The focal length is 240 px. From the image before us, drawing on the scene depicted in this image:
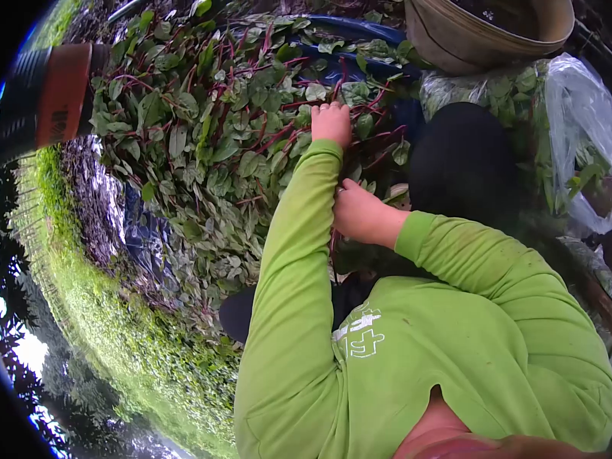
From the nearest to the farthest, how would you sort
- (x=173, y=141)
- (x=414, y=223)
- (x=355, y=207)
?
(x=414, y=223), (x=355, y=207), (x=173, y=141)

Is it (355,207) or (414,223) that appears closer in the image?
(414,223)

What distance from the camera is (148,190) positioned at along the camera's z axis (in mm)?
642

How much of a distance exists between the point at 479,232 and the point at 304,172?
269 mm

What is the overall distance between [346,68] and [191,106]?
1.328 ft

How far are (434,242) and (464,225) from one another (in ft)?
0.158

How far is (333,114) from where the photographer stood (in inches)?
17.24

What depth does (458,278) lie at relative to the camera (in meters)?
0.256

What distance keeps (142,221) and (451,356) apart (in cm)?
135.5

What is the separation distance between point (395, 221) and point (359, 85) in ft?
1.269

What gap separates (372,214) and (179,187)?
2.061 feet

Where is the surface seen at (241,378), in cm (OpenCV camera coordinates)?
(-6.8, 14.6, 19.3)

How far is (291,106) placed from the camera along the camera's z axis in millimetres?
528

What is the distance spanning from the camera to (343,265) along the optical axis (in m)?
0.510

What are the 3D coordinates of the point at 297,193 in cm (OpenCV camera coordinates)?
(-1.2, -5.2, 33.7)

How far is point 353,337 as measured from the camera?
9.56 inches

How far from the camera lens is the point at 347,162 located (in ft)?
1.865

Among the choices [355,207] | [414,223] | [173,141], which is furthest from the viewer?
[173,141]

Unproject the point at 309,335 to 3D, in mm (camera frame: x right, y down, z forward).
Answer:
(1, 109, 226)

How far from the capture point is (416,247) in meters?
0.295

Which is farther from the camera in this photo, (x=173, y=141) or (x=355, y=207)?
(x=173, y=141)

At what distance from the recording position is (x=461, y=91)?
32.2cm
